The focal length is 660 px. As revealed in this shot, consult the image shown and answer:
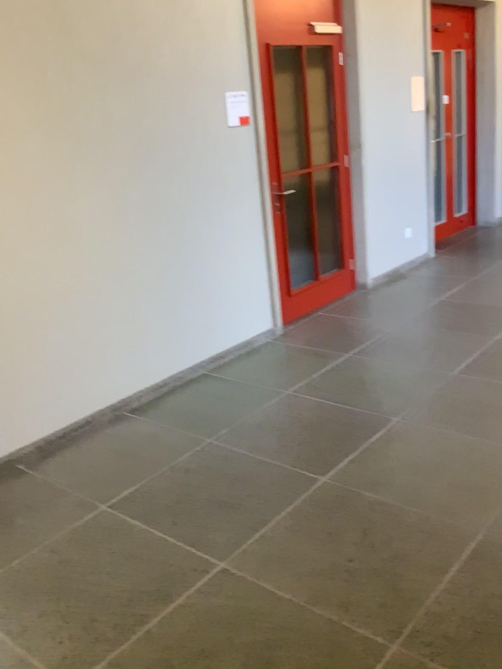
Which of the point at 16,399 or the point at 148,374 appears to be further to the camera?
the point at 148,374

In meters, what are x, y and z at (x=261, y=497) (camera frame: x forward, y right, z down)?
(2.85, 0.04, 0.69)

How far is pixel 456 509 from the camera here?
2.64 metres

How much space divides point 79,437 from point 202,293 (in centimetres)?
122

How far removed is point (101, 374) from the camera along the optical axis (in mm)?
3713

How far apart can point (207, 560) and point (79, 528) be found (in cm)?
60

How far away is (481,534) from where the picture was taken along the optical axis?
8.14 feet

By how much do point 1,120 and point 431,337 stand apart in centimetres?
294

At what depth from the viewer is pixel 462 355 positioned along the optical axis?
410 cm

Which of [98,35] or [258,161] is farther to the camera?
[258,161]

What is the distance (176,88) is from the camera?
385cm

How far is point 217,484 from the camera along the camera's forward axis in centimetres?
299

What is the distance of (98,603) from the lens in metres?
2.30

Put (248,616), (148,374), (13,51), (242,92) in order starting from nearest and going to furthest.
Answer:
(248,616) < (13,51) < (148,374) < (242,92)

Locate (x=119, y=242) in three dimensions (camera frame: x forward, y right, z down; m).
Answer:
(3.68, -0.73, -0.51)

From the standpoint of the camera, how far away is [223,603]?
2259mm

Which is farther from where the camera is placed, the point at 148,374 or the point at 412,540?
the point at 148,374

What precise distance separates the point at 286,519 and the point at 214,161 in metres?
2.41

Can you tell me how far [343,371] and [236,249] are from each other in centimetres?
110

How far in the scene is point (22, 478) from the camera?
319 centimetres

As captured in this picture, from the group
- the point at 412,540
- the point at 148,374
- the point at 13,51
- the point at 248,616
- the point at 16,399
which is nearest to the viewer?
the point at 248,616

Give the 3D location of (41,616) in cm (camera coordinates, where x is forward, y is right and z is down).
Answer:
(227, -71, 95)

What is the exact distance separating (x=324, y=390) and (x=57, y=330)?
1.52 metres
